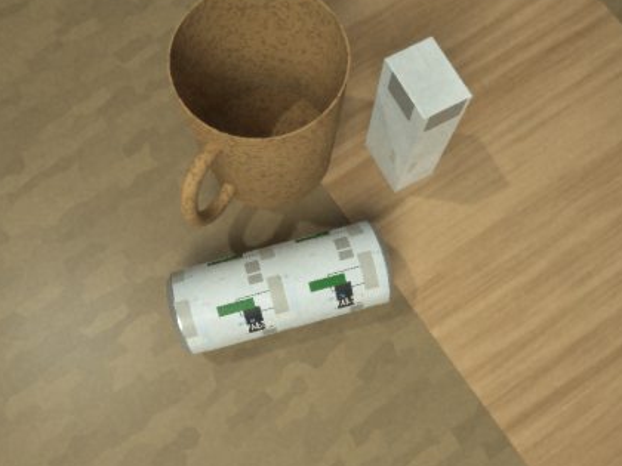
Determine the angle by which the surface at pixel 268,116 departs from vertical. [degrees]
Approximately 90°.
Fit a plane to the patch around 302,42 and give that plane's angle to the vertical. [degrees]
Approximately 2°.
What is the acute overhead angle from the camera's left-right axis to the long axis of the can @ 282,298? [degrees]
Approximately 16°.
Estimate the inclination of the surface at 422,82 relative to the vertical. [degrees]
Approximately 90°.
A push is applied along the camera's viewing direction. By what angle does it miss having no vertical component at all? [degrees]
Approximately 72°.
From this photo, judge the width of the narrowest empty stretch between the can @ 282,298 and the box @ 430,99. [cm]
Approximately 3.9cm.
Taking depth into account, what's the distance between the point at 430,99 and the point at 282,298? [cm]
Approximately 13.8cm.
